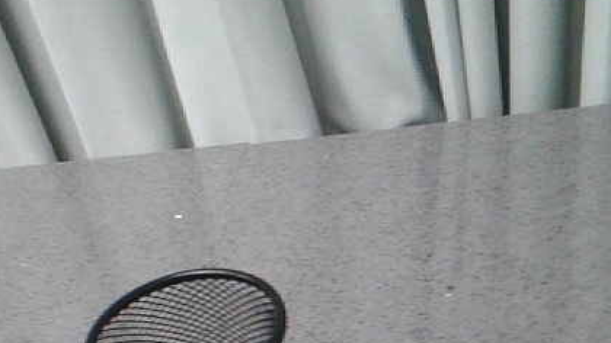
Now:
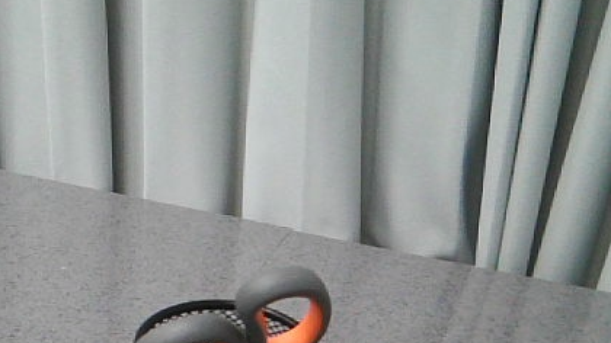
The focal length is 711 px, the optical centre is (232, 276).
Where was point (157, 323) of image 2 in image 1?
[110, 323]
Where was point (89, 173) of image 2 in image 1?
[25, 150]
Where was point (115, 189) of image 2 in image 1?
[59, 158]
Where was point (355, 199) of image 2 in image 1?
[304, 91]
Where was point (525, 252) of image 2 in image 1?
[496, 89]
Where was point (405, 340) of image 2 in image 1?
[391, 232]
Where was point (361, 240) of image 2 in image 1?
[323, 132]
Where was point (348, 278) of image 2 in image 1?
[318, 180]
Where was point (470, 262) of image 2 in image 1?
[441, 119]
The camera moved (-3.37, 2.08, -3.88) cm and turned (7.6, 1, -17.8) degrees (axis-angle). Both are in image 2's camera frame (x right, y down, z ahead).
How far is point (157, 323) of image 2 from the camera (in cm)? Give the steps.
Match in image 1: (110, 323)
Lens distortion: small
Corrected for the turn = (110, 323) rotated by (-7.6, -1, 17.8) degrees = (72, 375)
Shift in x = 72 - 157 = -85 px
Pixels from centre = 72 - 232 = -160 px
Depth = (focal length * move right - pixels from centre * move ahead) / shift = (711 * (-3.37) - (-160) * (-3.88)) / (-85) = (-2396.07 - 620.8) / (-85) = -3016.87 / (-85) = 35.5 cm
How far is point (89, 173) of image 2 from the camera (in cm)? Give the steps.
Match in image 1: (25, 150)
Lens distortion: small
Corrected for the turn = (25, 150) rotated by (-7.6, -1, 17.8) degrees = (49, 186)
Shift in x = 49 - 89 = -40 px
Pixels from centre = 49 - 232 = -183 px
Depth = (focal length * move right - pixels from centre * move ahead) / shift = (711 * (-3.37) - (-183) * (-3.88)) / (-40) = (-2396.07 - 710.04) / (-40) = -3106.11 / (-40) = 77.7 cm
